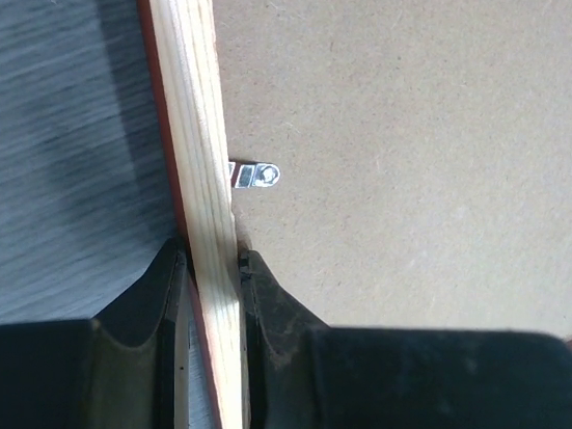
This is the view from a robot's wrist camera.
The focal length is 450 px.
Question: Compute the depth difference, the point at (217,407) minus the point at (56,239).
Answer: 58 mm

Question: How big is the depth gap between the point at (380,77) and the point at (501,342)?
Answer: 116 mm

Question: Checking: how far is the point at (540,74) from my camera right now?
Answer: 191 mm

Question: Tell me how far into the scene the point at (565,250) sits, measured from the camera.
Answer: 277 mm

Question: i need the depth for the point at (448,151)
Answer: 186 mm

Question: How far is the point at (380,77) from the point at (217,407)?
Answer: 143 mm

